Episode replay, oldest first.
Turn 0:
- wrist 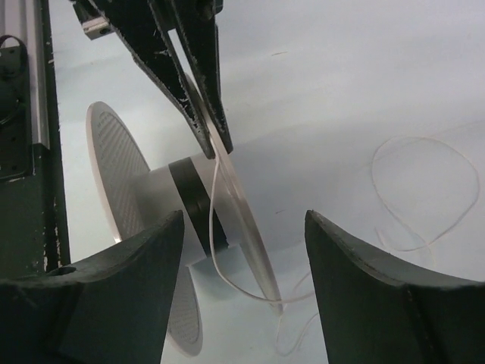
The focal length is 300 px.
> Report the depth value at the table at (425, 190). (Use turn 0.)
36.8 cm
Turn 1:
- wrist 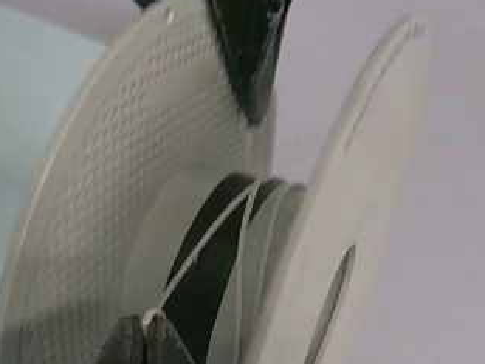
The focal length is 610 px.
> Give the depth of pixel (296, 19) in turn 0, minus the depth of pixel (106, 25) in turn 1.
-36.6 cm
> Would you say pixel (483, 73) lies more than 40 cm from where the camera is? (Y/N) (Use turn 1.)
Y
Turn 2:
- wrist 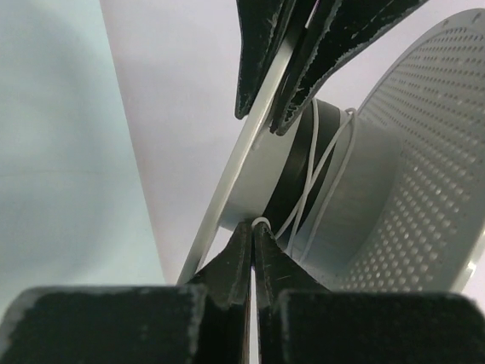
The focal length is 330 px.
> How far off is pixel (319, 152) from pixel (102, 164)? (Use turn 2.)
27.7 cm
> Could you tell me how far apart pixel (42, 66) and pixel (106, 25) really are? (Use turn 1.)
19.0 cm
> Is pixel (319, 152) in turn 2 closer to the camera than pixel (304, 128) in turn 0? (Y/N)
Y
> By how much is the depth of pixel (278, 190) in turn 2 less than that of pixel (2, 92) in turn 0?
20.1 cm
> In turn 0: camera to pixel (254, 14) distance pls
46.4 cm
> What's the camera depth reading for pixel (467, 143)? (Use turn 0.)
39.5 cm
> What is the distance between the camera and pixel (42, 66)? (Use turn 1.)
66.3 cm
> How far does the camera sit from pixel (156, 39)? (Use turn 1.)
17.7 cm
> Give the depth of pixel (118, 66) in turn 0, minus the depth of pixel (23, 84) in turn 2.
14.8 cm
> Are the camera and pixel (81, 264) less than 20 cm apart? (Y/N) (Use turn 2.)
N
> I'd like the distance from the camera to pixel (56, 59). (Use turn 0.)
41.6 cm
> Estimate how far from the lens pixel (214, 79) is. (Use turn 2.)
43.5 cm
